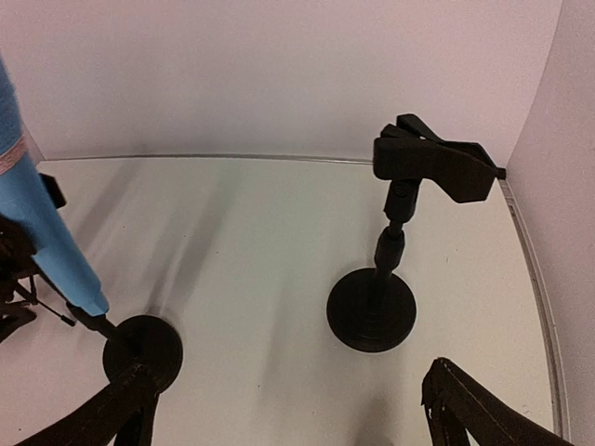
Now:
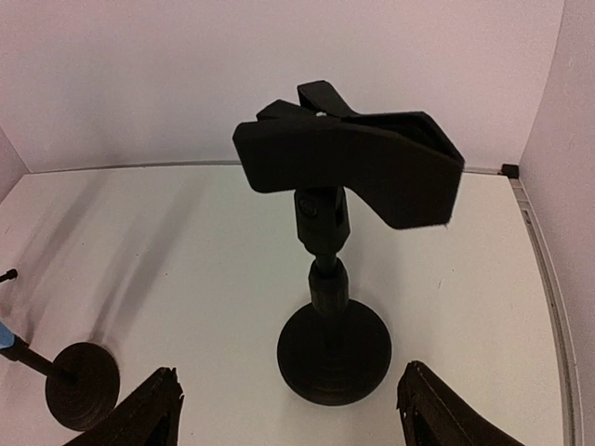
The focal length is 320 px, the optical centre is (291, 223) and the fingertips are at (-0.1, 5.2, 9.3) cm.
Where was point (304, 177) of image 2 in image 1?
[412, 172]
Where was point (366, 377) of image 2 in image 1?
[398, 329]
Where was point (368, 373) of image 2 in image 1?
[399, 326]
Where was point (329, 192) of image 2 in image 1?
[416, 182]
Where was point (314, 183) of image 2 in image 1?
[414, 176]
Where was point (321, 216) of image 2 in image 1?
[408, 197]
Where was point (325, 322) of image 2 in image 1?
[380, 278]
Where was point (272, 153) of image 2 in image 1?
[399, 157]
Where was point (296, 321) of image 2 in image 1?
[343, 284]
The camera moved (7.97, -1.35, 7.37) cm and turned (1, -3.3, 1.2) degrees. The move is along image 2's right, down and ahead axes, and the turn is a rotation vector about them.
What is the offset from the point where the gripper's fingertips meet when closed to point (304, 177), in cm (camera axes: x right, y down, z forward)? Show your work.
Same point in image 1: (412, 172)
Lens distortion: too large to triangulate
Estimated depth ≈ 11.4 cm
Right of the camera = (x - centre x) · depth / focal length = (304 - 291) · 11.4 / 320 = 0.5 cm
Down from the camera = (y - centre y) · depth / focal length = (177 - 223) · 11.4 / 320 = -1.6 cm
From the fingertips = (right, down, depth) - fingertips = (0.5, -1.6, 11.4) - (-0.1, 5.2, 9.3) = (0.6, -6.8, 2.1) cm
Between the fingers? no
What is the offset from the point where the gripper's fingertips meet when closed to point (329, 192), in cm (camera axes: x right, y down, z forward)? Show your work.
Same point in image 1: (416, 182)
Lens distortion: too large to triangulate
Estimated depth ≈ 13.2 cm
Right of the camera = (x - centre x) · depth / focal length = (329 - 291) · 13.2 / 320 = 1.6 cm
Down from the camera = (y - centre y) · depth / focal length = (192 - 223) · 13.2 / 320 = -1.3 cm
From the fingertips = (right, down, depth) - fingertips = (1.6, -1.3, 13.2) - (-0.1, 5.2, 9.3) = (1.7, -6.5, 3.9) cm
Between the fingers? no
